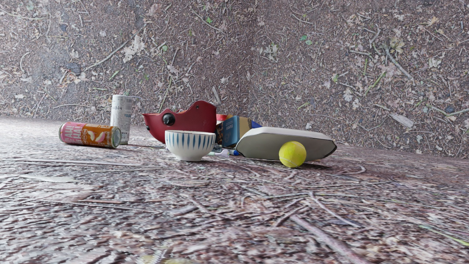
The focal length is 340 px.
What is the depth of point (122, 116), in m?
0.989
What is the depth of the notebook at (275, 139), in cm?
105.8
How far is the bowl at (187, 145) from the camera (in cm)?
77.6
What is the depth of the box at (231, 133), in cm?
106.2
